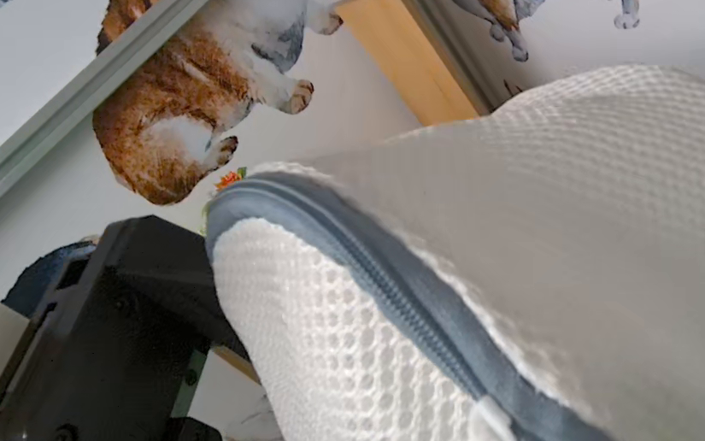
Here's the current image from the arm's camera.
Give me the direct distance from the point at (x=258, y=44) to the point at (x=346, y=208).
[a] 64cm
[b] 34cm
Answer:
[a] 64cm
Give me the direct distance from the point at (x=476, y=337) to the point at (x=379, y=373).
[a] 1cm
[b] 2cm
Answer:
[b] 2cm
What distance is the point at (x=258, y=44) from the camera at?
[a] 41cm
[b] 71cm
Answer:
[b] 71cm
Estimate the distance from the camera to the point at (x=51, y=95).
[a] 65cm
[b] 95cm
Answer:
[a] 65cm
Based on this photo, what's the distance between the point at (x=138, y=311) and the point at (x=51, y=95)?
[a] 8cm
[b] 15cm
[c] 50cm
[d] 27cm
Answer:
[c] 50cm
Depth check: which is nearer the camera, the point at (x=138, y=311) or the point at (x=379, y=373)?
[a] the point at (x=379, y=373)
[b] the point at (x=138, y=311)
Answer:
[a] the point at (x=379, y=373)
How do the point at (x=346, y=208) and the point at (x=250, y=62) compare, which is closer to the camera?
[a] the point at (x=346, y=208)
[b] the point at (x=250, y=62)
Answer:
[a] the point at (x=346, y=208)
Looking at this photo, what's the depth of the point at (x=476, y=337)?
[a] 14cm
[b] 6cm
[c] 9cm
Answer:
[c] 9cm
